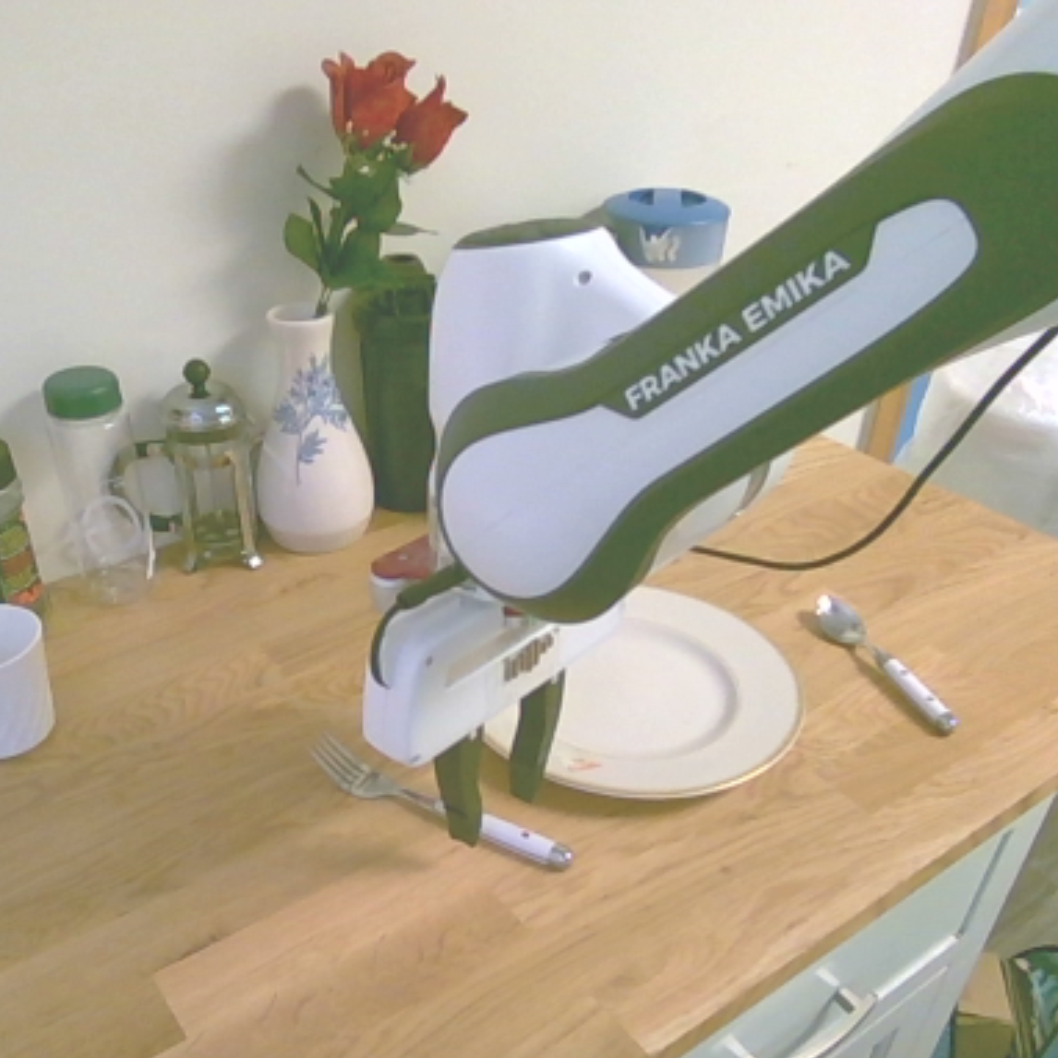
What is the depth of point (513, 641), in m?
0.593
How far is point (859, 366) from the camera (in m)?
0.323
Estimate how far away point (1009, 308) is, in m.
0.301
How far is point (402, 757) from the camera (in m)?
0.557
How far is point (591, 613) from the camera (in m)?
0.420
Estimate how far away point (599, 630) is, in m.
0.653
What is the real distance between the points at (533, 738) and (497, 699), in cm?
8.6
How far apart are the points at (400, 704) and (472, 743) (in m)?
0.082
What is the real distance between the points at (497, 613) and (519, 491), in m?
0.174
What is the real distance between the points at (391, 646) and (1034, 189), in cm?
32.4
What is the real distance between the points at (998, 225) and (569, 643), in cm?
36.2
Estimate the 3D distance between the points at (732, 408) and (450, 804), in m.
0.347
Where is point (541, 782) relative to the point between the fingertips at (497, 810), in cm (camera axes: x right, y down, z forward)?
2.8, -1.7, 0.6
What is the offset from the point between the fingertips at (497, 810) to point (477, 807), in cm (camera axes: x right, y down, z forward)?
-1.5, -0.7, -4.1
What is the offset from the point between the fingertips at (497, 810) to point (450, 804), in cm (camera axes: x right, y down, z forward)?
-3.1, -0.8, -3.7
